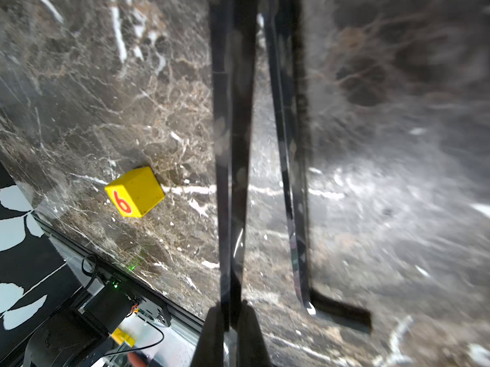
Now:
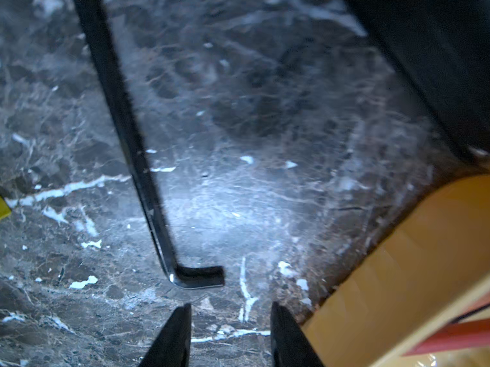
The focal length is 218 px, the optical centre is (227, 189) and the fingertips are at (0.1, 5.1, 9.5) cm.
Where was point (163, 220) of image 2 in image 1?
[308, 244]
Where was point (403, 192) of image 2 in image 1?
out of view
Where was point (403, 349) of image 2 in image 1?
out of view
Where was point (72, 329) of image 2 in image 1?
[199, 290]
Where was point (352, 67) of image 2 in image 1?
out of view
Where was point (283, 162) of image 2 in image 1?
out of view
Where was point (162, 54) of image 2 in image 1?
[378, 37]
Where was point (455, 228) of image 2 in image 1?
out of view
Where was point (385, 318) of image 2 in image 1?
out of view
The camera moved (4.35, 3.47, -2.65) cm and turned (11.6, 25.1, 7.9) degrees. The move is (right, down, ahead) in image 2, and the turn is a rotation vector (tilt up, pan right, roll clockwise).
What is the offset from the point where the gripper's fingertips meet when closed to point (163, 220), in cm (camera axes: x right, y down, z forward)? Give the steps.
Match in image 1: (308, 244)
Lens distortion: small
Corrected for the turn = (308, 244) rotated by (-11.6, -25.1, -7.9) degrees = (221, 283)
Parallax in y = 283 − 220 = 63 px
Pixels from centre = 283 − 189 = 94 px
Depth = (focal length × move down − pixels from centre × move ahead) ÷ parallax = (218 × 3.47 − 94 × (-2.65)) ÷ 63 = (756.46 − (-249.1)) ÷ 63 = 1005.56 ÷ 63 = 16.0 cm
Right of the camera = (x − centre x) × depth ÷ focal length = (163 − 227) × 16.0 ÷ 218 = -4.7 cm
Down from the camera = (y − centre y) × depth ÷ focal length = (220 − 189) × 16.0 ÷ 218 = 2.3 cm
From the fingertips = (right, down, depth) − fingertips = (-4.7, 2.3, 16.0) − (0.1, 5.1, 9.5) = (-4.8, -2.8, 6.5) cm
Would closing now pinch that exact spot? no
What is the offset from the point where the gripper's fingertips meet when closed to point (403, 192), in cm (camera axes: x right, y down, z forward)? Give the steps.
Match in image 1: out of view, so can't triangulate
Depth ≈ 14.4 cm
Right of the camera = (x − centre x) × depth ÷ focal length = (403 − 227) × 14.4 ÷ 218 = 11.6 cm
Down from the camera = (y − centre y) × depth ÷ focal length = (192 − 189) × 14.4 ÷ 218 = 0.2 cm
From the fingertips = (right, down, depth) − fingertips = (11.6, 0.2, 14.4) − (0.1, 5.1, 9.5) = (11.5, -4.9, 4.9) cm
Would closing now pinch that exact spot? no
